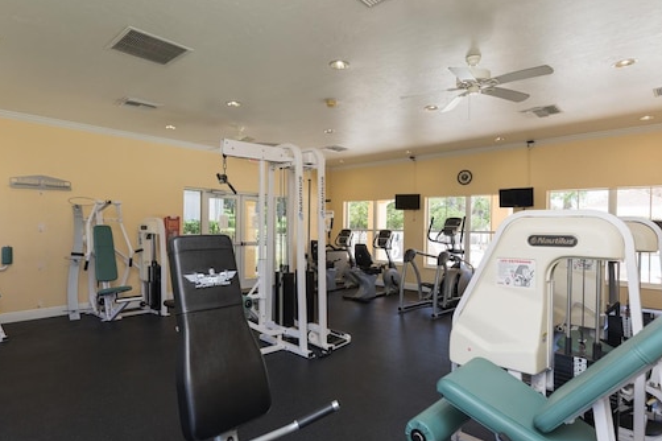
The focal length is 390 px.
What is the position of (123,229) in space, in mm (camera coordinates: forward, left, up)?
(5672, 3076, -132)

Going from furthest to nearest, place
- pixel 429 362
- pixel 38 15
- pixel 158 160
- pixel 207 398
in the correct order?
pixel 158 160
pixel 429 362
pixel 38 15
pixel 207 398

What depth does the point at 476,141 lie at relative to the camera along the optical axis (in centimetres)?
702

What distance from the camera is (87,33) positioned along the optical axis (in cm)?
295

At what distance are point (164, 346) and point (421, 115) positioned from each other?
4.23m

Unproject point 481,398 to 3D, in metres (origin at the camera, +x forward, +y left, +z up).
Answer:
(1.55, -0.59, -0.70)

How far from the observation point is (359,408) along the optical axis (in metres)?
2.95

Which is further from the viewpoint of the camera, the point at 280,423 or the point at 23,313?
the point at 23,313

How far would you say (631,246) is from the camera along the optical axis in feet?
5.87

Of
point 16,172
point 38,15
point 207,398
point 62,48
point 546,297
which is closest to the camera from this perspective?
point 207,398

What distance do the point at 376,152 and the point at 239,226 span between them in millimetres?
3108

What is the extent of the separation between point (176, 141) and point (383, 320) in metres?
4.53

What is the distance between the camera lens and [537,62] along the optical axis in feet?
11.8

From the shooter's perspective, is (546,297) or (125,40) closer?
(546,297)

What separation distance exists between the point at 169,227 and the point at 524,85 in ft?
17.5

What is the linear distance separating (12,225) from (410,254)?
5.72m

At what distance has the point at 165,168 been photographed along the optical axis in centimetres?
665

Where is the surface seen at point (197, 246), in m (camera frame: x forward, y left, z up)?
(1.51, 0.52, -0.10)

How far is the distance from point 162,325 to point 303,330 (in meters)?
2.31

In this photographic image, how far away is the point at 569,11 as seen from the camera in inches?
109

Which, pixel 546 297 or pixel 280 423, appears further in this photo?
pixel 280 423

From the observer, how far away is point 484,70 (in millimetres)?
3381

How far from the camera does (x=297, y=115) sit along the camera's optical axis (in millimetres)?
5157
